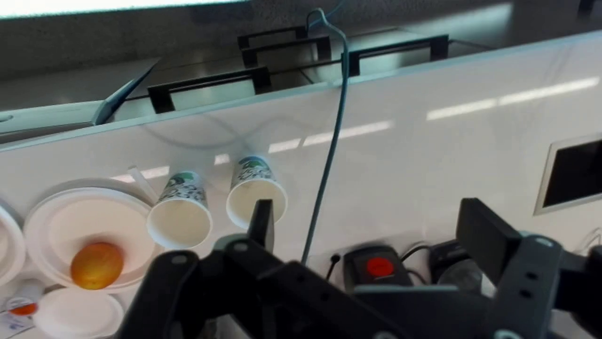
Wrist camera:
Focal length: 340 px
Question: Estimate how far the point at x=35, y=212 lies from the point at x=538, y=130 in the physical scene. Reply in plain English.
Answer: The distance of the point at x=538, y=130 from the point at x=35, y=212 is about 89.4 centimetres.

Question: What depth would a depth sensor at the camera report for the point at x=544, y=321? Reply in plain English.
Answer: From the viewpoint of this photo, the point at x=544, y=321 is 7.4 centimetres away.

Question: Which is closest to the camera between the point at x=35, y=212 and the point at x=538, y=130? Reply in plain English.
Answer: The nearer to the camera, of the point at x=35, y=212 and the point at x=538, y=130, is the point at x=35, y=212.

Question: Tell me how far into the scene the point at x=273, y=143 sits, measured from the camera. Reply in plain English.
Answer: The distance from the camera to the point at x=273, y=143 is 57.2 centimetres.

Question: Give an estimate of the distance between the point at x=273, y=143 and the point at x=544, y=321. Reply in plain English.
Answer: The distance from the point at x=273, y=143 to the point at x=544, y=321 is 51.5 centimetres.

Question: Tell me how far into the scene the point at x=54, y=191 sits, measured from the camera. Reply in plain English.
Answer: The depth at the point at x=54, y=191 is 54.2 centimetres.

